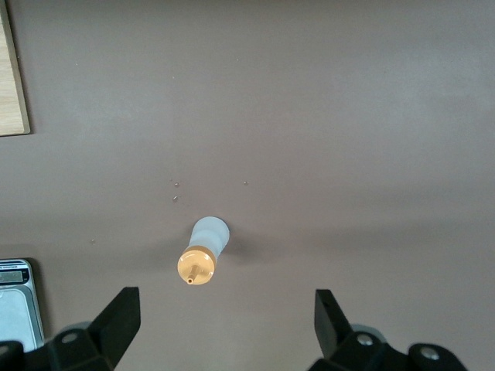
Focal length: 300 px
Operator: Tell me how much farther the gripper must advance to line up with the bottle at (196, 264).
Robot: About 25.1 centimeters along the axis.
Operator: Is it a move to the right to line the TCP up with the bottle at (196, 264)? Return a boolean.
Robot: False
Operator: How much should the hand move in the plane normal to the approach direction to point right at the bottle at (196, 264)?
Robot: Shift 6.1 centimeters to the left and 8.0 centimeters down.
